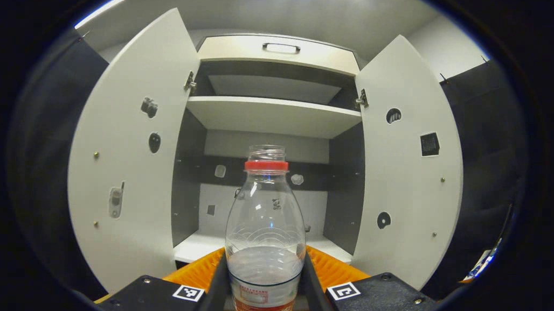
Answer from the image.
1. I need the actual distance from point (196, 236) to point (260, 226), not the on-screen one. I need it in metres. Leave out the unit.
0.536
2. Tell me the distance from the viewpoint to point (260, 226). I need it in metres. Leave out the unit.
0.095
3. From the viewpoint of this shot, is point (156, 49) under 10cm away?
no
